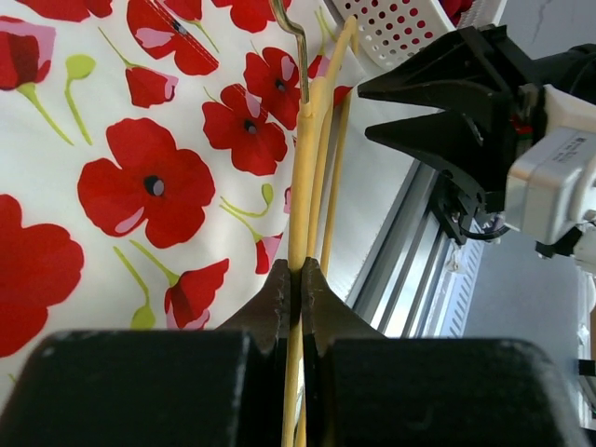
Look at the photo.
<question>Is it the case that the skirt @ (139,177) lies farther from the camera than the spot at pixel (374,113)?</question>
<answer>No</answer>
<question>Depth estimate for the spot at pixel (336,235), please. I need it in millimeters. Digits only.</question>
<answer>279</answer>
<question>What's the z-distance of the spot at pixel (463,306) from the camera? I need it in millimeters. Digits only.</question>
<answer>388</answer>
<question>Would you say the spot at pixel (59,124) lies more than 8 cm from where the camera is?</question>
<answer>Yes</answer>
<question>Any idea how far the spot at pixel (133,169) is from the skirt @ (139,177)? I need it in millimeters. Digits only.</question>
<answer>5</answer>
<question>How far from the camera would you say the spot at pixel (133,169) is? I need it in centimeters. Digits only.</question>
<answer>17.7</answer>
